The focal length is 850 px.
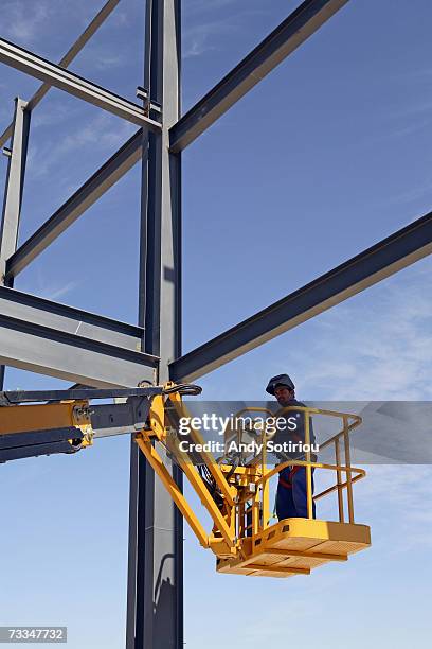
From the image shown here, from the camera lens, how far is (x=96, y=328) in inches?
405

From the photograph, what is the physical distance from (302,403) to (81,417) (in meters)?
2.47

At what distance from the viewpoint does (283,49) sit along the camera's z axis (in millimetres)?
10539

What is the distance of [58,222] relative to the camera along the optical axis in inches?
565

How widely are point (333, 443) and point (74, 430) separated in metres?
2.93

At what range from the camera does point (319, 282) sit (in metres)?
8.98

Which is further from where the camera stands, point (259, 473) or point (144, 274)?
point (144, 274)

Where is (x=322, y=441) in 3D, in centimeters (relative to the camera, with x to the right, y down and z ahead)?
(114, 125, 905)

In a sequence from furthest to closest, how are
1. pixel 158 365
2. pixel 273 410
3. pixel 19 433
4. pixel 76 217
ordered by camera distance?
pixel 76 217 → pixel 158 365 → pixel 273 410 → pixel 19 433

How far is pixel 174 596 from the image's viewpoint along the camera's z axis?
10148mm

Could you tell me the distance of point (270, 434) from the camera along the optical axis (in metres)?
8.84

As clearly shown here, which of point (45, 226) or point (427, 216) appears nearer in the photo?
point (427, 216)

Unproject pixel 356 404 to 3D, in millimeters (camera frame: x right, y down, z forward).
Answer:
(1588, 905, 9570)

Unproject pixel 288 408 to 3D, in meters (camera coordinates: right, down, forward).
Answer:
(0.73, 0.85, 8.50)

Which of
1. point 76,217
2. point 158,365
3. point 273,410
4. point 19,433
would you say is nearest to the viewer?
point 19,433

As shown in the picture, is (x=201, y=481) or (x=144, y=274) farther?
(x=144, y=274)

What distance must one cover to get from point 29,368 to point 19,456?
2.35 m

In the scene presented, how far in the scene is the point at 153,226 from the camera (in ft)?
38.1

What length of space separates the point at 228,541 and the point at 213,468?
2.48 feet

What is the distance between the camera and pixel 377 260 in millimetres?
8438

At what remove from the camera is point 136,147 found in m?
12.6

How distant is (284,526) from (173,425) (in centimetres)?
177

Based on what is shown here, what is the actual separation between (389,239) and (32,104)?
11670 millimetres
